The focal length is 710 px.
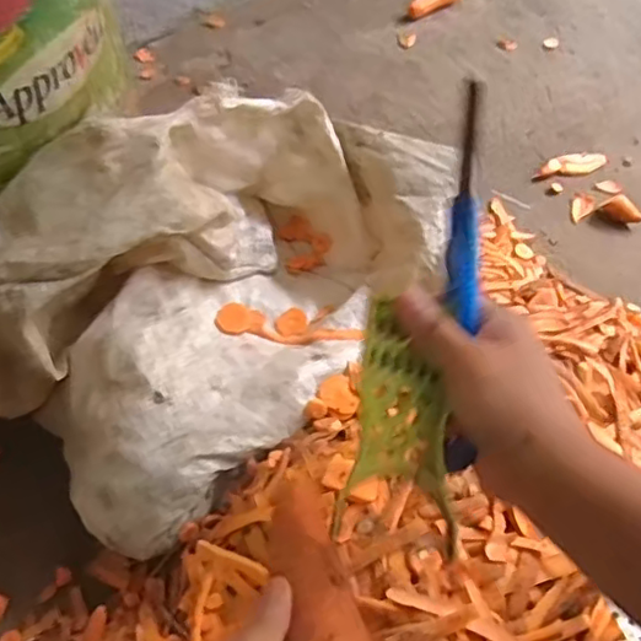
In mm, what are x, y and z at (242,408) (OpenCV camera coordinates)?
(-80, 92, 712)

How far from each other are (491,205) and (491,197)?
0.071 feet

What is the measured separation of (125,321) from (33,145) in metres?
0.196

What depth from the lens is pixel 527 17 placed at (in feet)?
4.580

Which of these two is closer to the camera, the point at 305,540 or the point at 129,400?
the point at 305,540

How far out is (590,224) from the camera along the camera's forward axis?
107.0cm

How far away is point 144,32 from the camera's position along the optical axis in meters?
1.285

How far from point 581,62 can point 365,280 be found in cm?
72.7

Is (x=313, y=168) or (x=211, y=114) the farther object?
(x=313, y=168)

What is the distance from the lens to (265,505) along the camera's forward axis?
667mm

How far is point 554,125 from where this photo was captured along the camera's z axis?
1.210 metres

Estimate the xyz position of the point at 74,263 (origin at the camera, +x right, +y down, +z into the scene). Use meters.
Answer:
(-0.235, -0.051, 0.683)

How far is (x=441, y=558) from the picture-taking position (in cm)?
57.4

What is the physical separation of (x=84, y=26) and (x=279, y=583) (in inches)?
24.66

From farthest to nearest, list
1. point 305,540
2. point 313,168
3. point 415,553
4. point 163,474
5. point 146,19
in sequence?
point 146,19 → point 313,168 → point 163,474 → point 415,553 → point 305,540

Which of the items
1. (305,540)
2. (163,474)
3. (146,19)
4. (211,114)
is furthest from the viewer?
(146,19)

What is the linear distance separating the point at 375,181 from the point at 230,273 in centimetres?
20.6

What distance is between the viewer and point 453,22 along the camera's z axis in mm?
1379

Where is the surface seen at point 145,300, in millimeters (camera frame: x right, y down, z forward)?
(-187, -18, 760)

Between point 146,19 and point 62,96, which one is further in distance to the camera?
point 146,19

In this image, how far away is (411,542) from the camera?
587 mm

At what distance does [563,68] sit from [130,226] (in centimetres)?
92.0

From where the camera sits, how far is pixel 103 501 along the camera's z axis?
0.688 m
